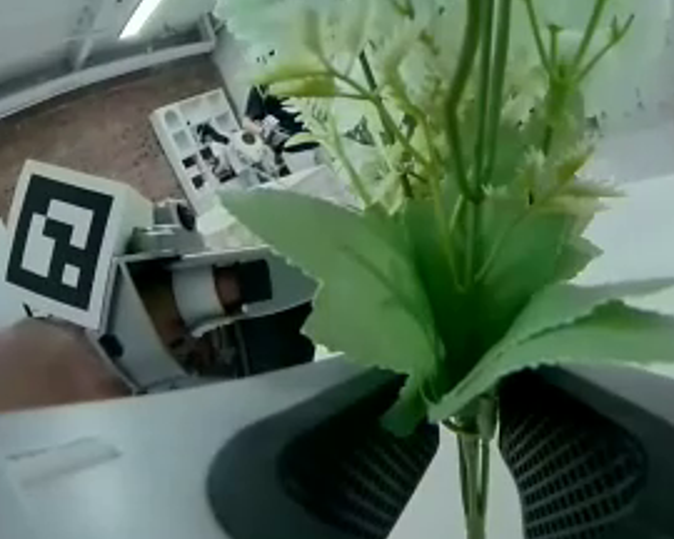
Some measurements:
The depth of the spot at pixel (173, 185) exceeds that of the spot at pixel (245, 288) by 4.16 m.
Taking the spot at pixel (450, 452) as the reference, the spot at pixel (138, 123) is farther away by 3.87 m.
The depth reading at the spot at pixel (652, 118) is 1.94 m.
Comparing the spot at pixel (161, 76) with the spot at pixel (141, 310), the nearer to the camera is the spot at pixel (141, 310).
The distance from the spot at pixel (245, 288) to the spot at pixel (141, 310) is 0.05 m.
